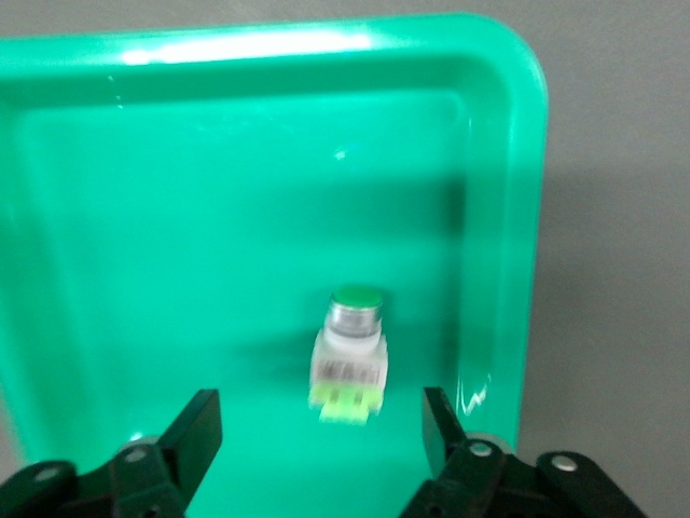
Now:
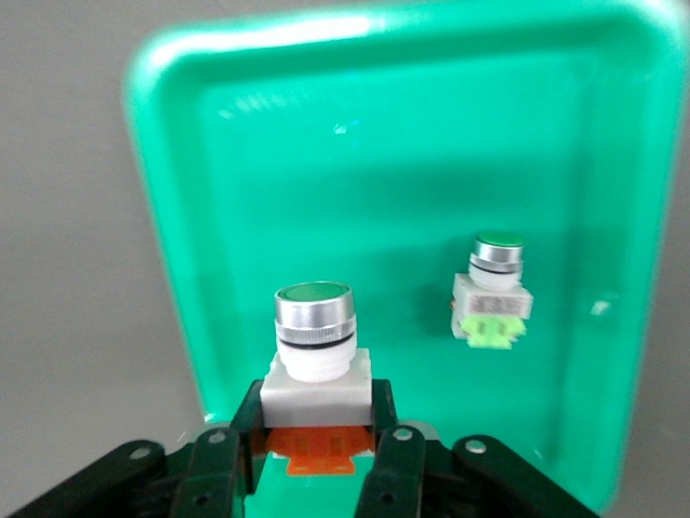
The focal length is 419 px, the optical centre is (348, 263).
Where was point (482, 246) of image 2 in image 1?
[336, 307]
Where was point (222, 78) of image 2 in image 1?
[40, 100]
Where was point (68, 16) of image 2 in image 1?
out of view
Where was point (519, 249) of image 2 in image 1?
[375, 310]
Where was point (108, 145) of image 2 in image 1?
out of view
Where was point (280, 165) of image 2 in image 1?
[117, 200]
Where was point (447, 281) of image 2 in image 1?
[311, 336]
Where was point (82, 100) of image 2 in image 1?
out of view
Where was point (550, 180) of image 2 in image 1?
[420, 232]
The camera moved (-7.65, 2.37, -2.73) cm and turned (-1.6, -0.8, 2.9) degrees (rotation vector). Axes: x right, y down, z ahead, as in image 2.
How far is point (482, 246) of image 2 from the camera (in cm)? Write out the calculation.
Match in image 1: (336, 307)
Lens distortion: small
With the camera's turn undone = (336, 307) rotated by (1.6, 0.8, -2.9) degrees = (344, 296)
Disparity in x = 344 - 482 = -138 px
Pixels from centre = 344 - 348 = -4 px
Depth = (focal length · move right - pixels from centre · move ahead) / disparity = (419 · (-7.65) - (-4) · (-2.73)) / (-138) = (-3205.35 - 10.92) / (-138) = -3216.27 / (-138) = 23.3 cm
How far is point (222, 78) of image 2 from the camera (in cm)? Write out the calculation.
Match in image 1: (40, 100)
Lens distortion: small
With the camera's turn undone = (40, 100) rotated by (1.6, 0.8, -2.9) degrees = (38, 104)
Disparity in x = 38 - 222 = -184 px
Pixels from centre = 38 - 348 = -310 px
Depth = (focal length · move right - pixels from centre · move ahead) / disparity = (419 · (-7.65) - (-310) · (-2.73)) / (-184) = (-3205.35 - 846.3) / (-184) = -4051.65 / (-184) = 22.0 cm
